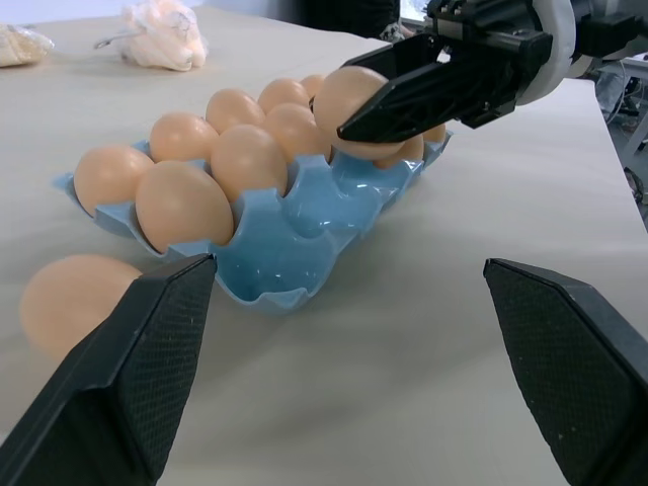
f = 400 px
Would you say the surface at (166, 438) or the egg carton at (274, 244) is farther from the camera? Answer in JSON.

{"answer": "egg carton at (274, 244)"}

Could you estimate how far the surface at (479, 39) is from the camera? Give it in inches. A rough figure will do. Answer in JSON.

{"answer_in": 7}

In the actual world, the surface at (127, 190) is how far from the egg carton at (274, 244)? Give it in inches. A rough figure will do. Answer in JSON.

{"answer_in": 3}

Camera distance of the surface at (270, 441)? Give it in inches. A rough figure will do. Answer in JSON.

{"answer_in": 5}

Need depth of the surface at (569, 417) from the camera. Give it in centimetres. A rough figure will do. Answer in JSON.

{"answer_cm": 7}

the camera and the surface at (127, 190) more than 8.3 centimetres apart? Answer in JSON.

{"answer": true}

